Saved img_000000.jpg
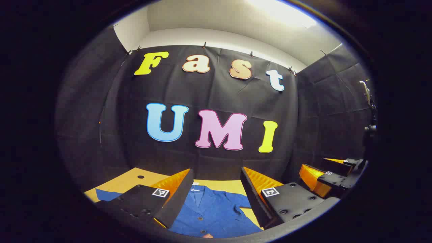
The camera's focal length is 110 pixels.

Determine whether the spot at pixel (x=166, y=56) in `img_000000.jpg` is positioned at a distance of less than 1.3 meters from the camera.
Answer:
yes
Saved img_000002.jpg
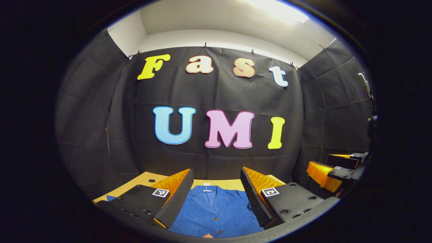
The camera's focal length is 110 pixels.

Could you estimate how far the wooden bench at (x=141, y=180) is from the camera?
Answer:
0.563 meters
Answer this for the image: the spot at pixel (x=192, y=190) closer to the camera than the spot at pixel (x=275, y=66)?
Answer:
yes
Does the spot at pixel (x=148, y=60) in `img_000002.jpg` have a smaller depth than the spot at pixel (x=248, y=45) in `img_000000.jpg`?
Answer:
yes
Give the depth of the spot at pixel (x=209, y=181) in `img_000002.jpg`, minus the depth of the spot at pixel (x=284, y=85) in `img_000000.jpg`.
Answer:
-0.123 meters
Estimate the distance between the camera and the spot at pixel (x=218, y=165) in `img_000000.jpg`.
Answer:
0.769 meters
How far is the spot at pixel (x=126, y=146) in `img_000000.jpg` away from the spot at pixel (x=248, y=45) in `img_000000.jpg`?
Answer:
1.766 meters
